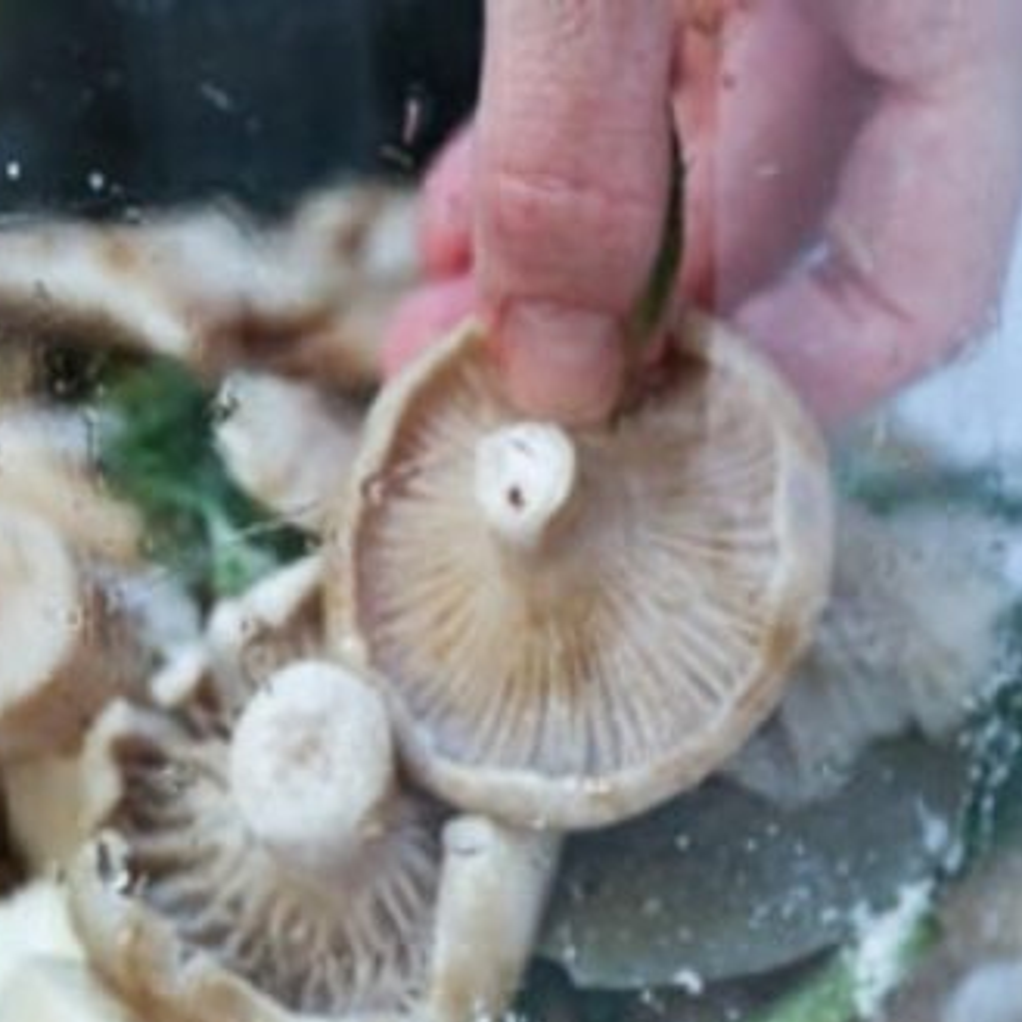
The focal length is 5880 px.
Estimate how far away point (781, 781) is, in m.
0.477
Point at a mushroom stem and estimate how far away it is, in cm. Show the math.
Location: (312, 765)
Opposite edges: (312, 660), (312, 871)
Span in the image = 871 - 660 = 211 px
Real span ≈ 1.7 cm
Depth = focal length · real span / span in the image = 5880 · 1.7 / 211 = 47.4 cm
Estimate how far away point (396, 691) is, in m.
0.467
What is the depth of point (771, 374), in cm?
46.5
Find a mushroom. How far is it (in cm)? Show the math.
Location: (582, 579)
Opposite edges: (371, 672), (824, 461)
Span in the image = √((824 - 371)² + (672 - 461)²) = 500 px
Real span ≈ 4.0 cm
Depth = focal length · real span / span in the image = 5880 · 4.0 / 500 = 47.0 cm
